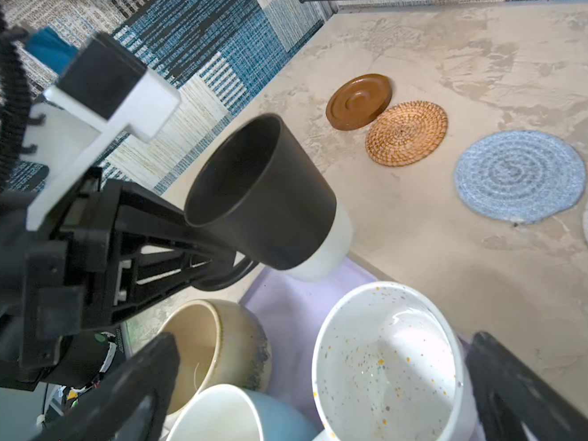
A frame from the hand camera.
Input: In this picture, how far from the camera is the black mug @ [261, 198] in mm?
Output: 175 millimeters
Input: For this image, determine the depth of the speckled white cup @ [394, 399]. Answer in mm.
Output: 239 millimeters
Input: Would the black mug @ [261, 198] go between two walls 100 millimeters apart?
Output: yes
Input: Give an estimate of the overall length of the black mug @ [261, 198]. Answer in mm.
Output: 121 millimeters
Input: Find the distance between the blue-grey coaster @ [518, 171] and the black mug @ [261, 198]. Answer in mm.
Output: 256 millimeters
